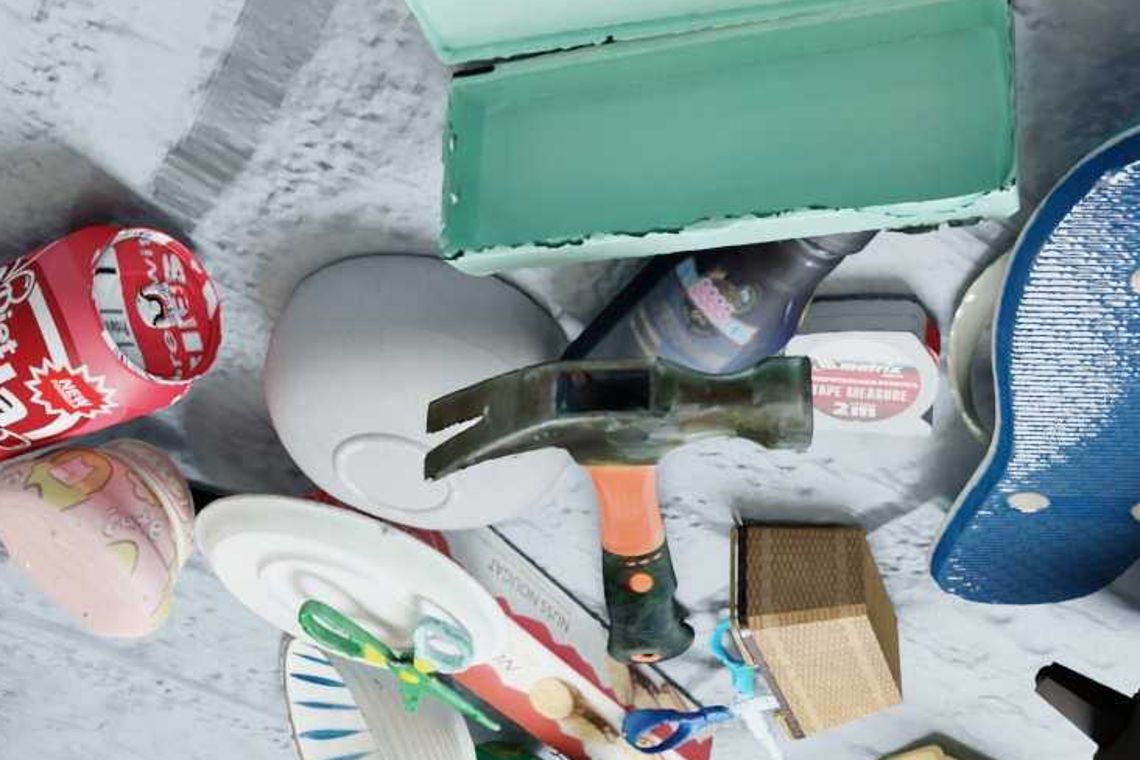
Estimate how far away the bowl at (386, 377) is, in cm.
59.7
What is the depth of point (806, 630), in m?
0.657
